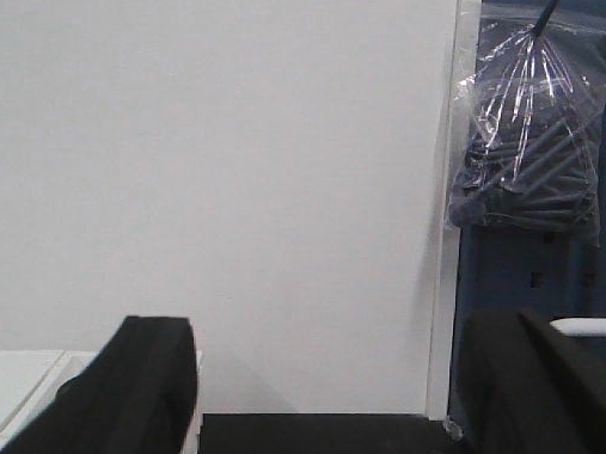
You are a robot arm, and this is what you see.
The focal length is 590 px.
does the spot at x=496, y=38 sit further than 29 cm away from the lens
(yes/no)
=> Yes
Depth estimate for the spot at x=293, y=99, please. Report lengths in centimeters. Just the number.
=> 70.6
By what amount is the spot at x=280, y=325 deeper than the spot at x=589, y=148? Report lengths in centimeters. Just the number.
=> 12.6
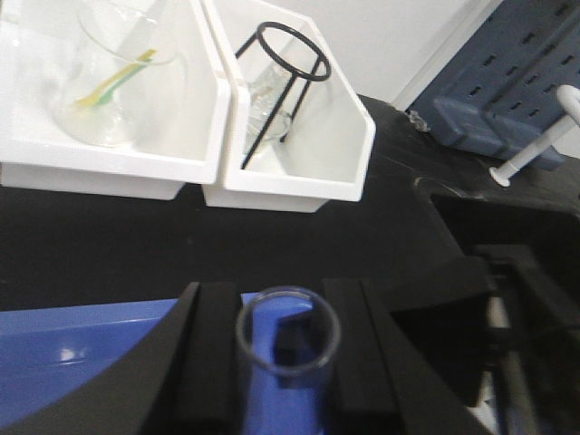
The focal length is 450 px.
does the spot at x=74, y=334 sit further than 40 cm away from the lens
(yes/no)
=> No
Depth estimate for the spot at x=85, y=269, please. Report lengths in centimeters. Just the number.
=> 31.8
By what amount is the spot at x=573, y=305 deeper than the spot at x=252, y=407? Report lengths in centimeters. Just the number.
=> 5.4
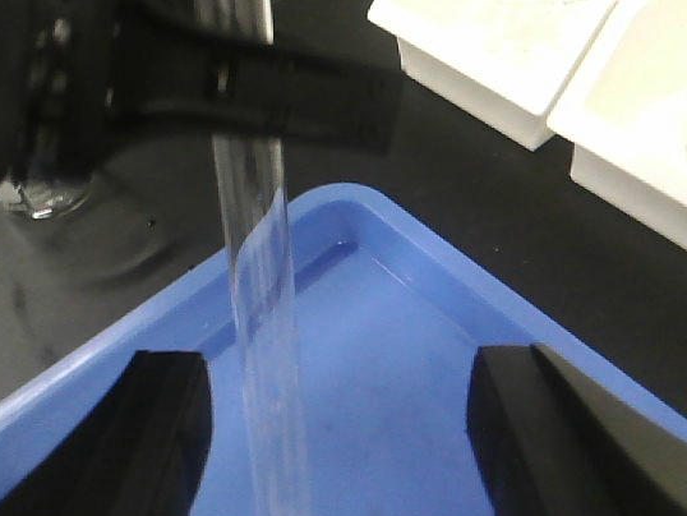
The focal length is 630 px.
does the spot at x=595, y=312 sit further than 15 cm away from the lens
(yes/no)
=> Yes
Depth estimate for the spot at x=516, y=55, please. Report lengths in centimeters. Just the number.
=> 43.1
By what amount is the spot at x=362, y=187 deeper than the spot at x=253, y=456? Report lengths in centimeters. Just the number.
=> 6.6
